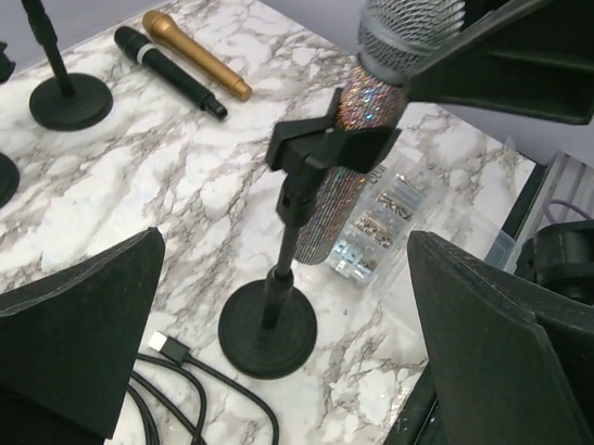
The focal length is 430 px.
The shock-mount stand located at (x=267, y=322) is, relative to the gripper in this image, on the left.
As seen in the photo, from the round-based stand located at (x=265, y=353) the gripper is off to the right.
